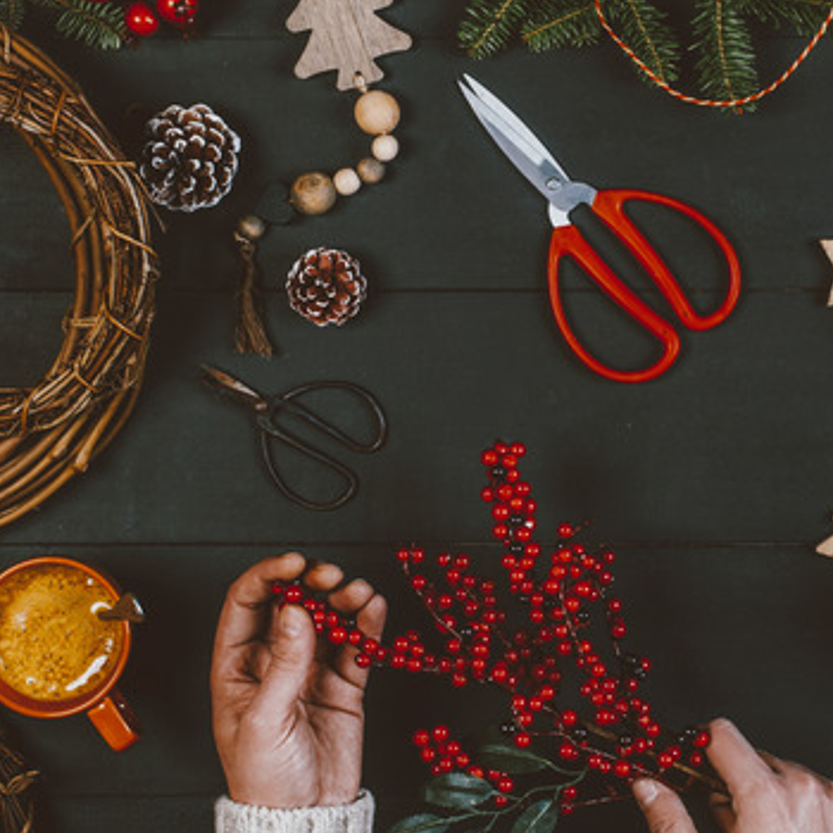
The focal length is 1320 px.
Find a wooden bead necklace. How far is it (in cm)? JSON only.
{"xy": [310, 205], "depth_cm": 86.3}
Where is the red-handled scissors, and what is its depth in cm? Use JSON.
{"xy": [589, 255], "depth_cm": 86.6}
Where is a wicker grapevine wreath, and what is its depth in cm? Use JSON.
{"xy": [89, 224], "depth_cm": 80.4}
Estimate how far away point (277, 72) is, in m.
0.877
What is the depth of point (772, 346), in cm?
88.8
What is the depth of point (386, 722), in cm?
89.9
